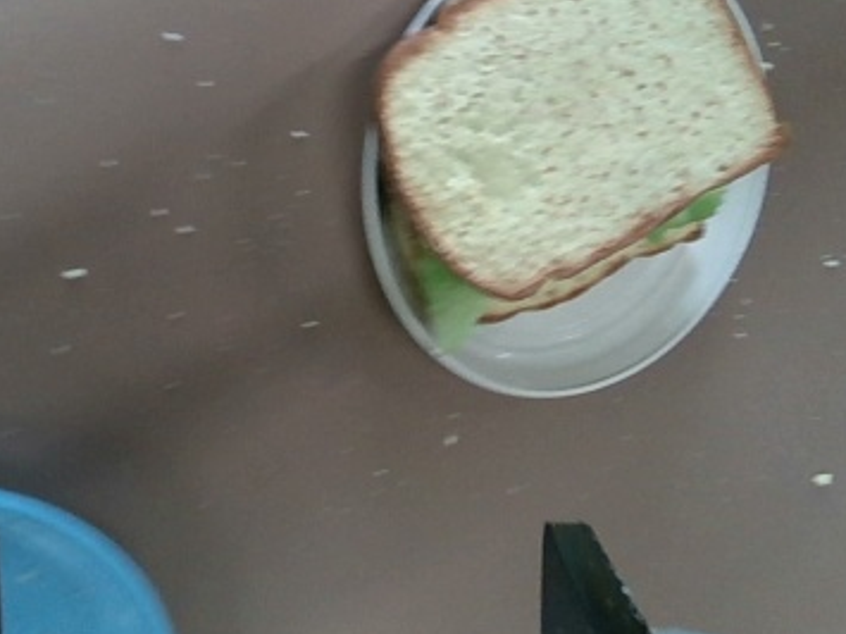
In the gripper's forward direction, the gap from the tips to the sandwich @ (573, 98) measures 18 cm.
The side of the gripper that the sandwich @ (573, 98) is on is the right.
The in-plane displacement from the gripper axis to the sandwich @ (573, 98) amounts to 10 cm to the right and 8 cm up.
